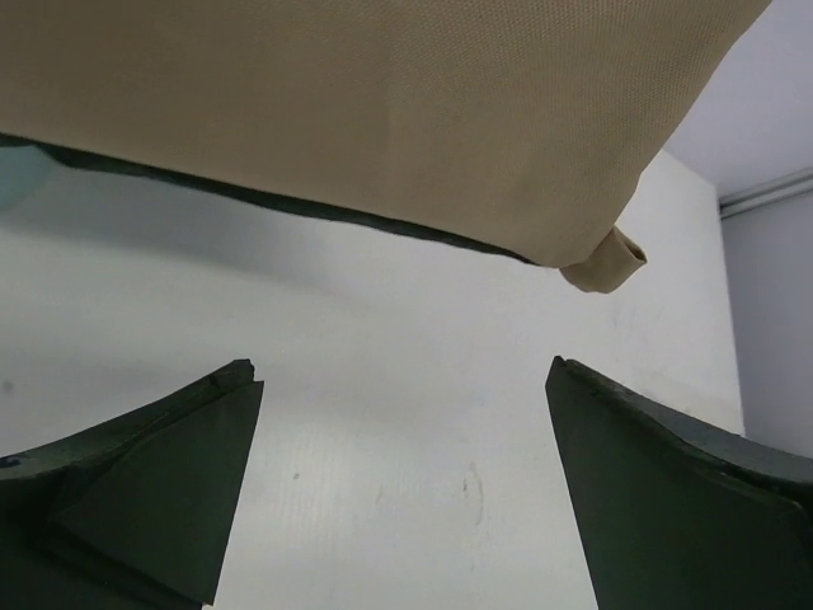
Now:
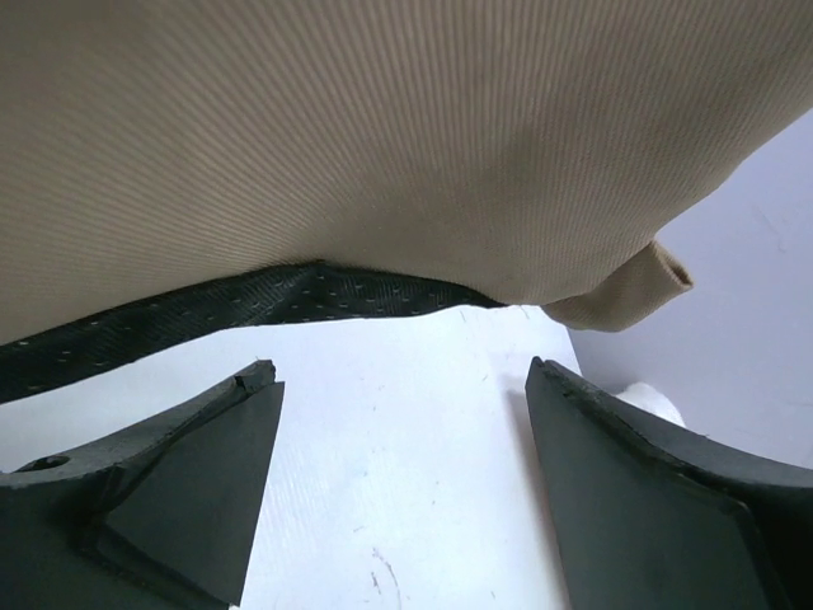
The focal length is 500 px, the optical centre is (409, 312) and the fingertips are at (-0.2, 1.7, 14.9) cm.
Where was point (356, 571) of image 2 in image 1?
[451, 472]
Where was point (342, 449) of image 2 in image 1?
[470, 374]
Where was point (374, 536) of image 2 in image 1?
[475, 452]
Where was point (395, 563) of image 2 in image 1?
[486, 485]
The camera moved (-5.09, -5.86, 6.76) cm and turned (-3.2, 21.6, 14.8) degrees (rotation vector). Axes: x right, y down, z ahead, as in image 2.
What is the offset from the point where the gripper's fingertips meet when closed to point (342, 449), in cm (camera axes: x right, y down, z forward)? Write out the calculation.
In image 1: (470, 374)
Lens distortion: small
Without the rotation = (470, 374) rotated by (3.2, -21.6, -14.8) degrees = (291, 354)
Disparity in y = 354 - 449 = -95 px
Pixels from centre = 354 - 312 = 42 px
Depth = (focal length * move down - pixels from centre * move ahead) / disparity = (500 * (-5.86) - 42 * 6.76) / (-95) = (-2930 - 283.92) / (-95) = -3213.92 / (-95) = 33.8 cm
Right of the camera = (x - centre x) * depth / focal length = (342 - 409) * 33.8 / 500 = -4.5 cm
Down from the camera = (y - centre y) * depth / focal length = (449 - 312) * 33.8 / 500 = 9.3 cm
From the fingertips = (right, down, depth) - fingertips = (-4.5, 9.3, 33.8) - (-0.2, 1.7, 14.9) = (-4.3, 7.6, 18.9) cm
Would closing now pinch that exact spot? no
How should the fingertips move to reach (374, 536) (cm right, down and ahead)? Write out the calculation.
In image 1: (475, 452)
Lens distortion: small
Without the rotation = (475, 452) rotated by (3.2, -21.6, -14.8) degrees = (317, 427)
Disparity in y = 427 - 536 = -109 px
Pixels from centre = 427 - 312 = 115 px
Depth = (focal length * move down - pixels from centre * move ahead) / disparity = (500 * (-5.86) - 115 * 6.76) / (-109) = (-2930 - 777.4) / (-109) = -3707.4 / (-109) = 34.0 cm
Right of the camera = (x - centre x) * depth / focal length = (374 - 409) * 34.0 / 500 = -2.4 cm
Down from the camera = (y - centre y) * depth / focal length = (536 - 312) * 34.0 / 500 = 15.2 cm
From the fingertips = (right, down, depth) - fingertips = (-2.4, 15.2, 34.0) - (-0.2, 1.7, 14.9) = (-2.2, 13.5, 19.1) cm
Would closing now pinch that exact spot? no
